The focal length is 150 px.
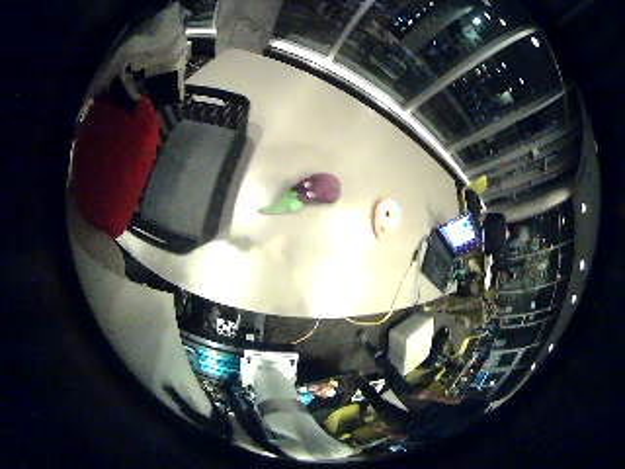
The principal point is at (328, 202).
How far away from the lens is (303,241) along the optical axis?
0.396 metres

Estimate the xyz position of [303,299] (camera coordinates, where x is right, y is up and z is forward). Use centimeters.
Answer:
(-7.6, -28.7, 34.9)

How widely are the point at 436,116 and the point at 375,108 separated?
4.752ft

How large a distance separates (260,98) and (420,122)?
2356mm

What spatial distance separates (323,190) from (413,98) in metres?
2.158

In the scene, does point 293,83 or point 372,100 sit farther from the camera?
point 372,100

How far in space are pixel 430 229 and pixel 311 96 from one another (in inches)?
34.76

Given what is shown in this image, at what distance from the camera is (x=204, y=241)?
0.220 metres

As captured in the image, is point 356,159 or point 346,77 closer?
point 356,159

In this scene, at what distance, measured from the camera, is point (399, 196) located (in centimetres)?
62.8

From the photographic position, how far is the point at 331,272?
0.405m

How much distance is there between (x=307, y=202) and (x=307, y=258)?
159mm

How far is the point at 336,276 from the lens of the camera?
0.409 m

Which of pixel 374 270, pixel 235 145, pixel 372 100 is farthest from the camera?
pixel 372 100

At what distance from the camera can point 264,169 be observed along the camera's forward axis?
0.397m

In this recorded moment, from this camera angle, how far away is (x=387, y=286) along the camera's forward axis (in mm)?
480

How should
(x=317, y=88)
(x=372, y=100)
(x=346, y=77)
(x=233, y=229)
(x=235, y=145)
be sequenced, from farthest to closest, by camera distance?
(x=372, y=100), (x=346, y=77), (x=317, y=88), (x=233, y=229), (x=235, y=145)

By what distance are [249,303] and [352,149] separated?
61.4 centimetres

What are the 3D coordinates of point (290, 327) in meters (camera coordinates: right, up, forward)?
(-0.299, -0.953, 0.813)

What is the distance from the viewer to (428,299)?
571 millimetres

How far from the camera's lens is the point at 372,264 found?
0.474 m

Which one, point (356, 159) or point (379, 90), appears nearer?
point (356, 159)

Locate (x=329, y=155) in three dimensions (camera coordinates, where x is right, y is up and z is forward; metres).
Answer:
(-0.007, 0.145, 0.509)
